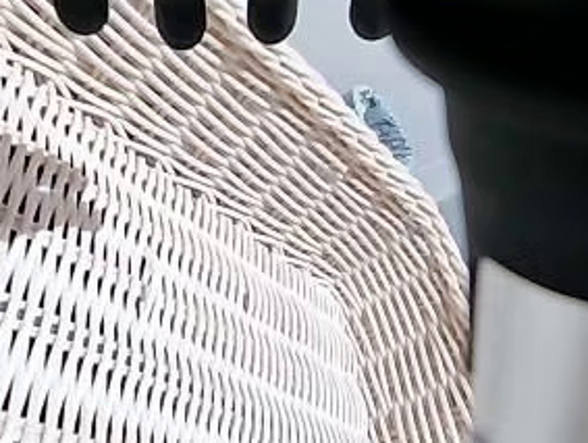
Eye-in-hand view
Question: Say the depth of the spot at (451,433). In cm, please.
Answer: Approximately 29.8 cm.

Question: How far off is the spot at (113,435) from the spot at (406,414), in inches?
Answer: Approximately 6.5 in.

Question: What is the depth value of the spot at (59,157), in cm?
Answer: Approximately 21.2 cm.

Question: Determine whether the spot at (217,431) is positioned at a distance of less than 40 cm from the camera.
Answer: Yes.

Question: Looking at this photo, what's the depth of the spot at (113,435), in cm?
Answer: Approximately 18.2 cm.

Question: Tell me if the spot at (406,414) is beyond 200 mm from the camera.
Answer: Yes.

